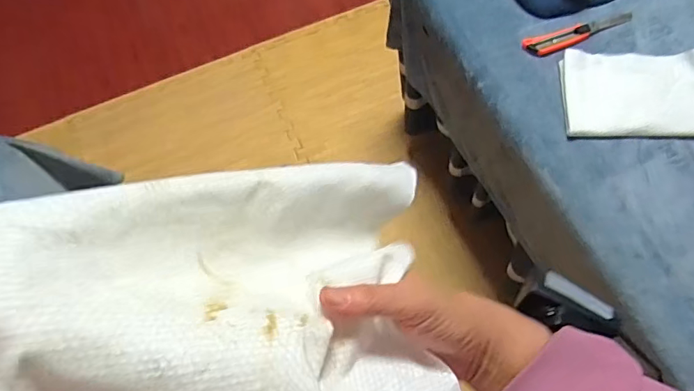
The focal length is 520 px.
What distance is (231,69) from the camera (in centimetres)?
163.0

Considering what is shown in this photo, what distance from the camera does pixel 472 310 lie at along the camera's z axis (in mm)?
330

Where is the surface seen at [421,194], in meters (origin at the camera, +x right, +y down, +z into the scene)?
(0.213, -0.004, 1.442)

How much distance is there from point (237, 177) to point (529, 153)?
574 mm

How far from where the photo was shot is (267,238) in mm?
367

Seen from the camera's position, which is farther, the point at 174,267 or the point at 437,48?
the point at 437,48

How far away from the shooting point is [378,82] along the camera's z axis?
1.526m

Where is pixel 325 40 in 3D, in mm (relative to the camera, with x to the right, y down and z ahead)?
(-61, -476, 1596)

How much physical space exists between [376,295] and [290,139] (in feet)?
4.098

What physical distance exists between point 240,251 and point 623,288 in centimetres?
58.4

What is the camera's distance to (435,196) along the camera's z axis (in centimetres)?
140.2

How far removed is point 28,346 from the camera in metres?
0.232

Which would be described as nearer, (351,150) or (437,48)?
(437,48)

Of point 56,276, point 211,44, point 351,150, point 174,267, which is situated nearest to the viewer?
point 56,276

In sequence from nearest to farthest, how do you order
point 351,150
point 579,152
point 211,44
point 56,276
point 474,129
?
point 56,276
point 579,152
point 474,129
point 351,150
point 211,44

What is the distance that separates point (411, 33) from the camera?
3.441ft

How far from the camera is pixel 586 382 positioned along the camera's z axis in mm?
317

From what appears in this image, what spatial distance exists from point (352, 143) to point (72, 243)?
126.4cm

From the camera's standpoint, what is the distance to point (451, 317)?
322 millimetres

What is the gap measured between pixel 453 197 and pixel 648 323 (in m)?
0.662

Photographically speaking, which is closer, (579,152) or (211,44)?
(579,152)

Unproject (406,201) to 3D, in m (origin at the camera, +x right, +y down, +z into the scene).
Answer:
(0.053, 0.005, 0.447)

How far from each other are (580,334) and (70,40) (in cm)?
183.3
